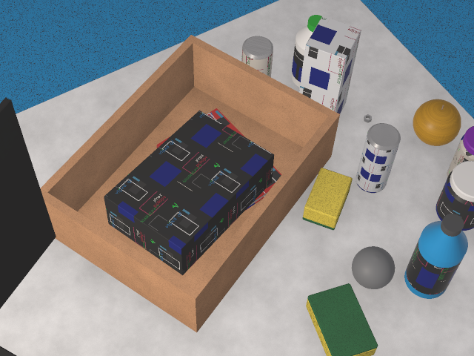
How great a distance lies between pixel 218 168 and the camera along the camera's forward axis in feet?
4.222

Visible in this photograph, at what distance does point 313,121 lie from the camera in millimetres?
1365

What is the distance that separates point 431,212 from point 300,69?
346 mm

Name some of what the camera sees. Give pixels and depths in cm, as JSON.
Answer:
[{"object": "ball", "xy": [373, 268], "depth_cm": 124.6}]

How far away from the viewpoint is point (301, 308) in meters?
1.274

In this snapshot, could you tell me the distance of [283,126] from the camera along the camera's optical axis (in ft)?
4.690

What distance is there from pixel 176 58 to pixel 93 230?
1.159 feet

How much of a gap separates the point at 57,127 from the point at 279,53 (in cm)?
43.9

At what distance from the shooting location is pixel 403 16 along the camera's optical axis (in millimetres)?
2874

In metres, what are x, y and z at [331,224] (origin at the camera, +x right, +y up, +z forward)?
(0.154, -0.076, 1.338)

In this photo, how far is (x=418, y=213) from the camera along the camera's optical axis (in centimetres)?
137.4

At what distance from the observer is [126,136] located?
1371mm

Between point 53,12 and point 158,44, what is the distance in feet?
1.299

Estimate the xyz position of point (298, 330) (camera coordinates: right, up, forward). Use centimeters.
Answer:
(9.5, -23.3, 125.4)

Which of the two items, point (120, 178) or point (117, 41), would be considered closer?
point (120, 178)

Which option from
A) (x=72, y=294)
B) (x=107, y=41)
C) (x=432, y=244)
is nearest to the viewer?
(x=432, y=244)

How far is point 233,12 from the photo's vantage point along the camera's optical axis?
2.865m

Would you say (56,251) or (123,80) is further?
(123,80)
